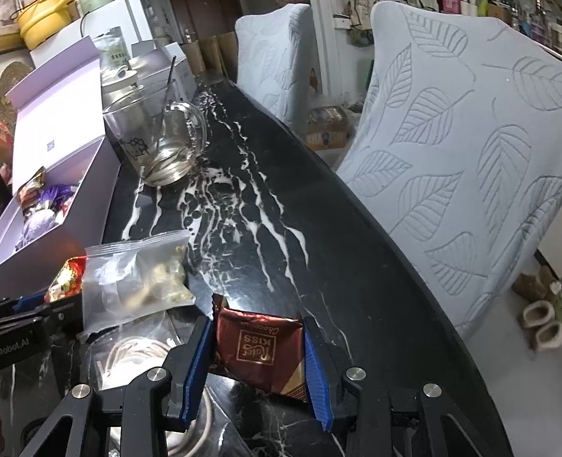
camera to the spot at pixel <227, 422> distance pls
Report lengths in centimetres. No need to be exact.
The spot at pixel <227, 422> sits about 11 cm away.

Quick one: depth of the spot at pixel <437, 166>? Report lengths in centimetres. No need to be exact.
It's about 35 cm away.

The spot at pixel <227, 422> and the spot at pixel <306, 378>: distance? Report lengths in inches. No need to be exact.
About 2 in apart.

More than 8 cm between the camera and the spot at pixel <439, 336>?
yes

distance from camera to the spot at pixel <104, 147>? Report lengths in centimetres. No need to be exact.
30 cm from the camera.

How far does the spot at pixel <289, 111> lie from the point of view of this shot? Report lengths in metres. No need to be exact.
The depth is 0.59 m.

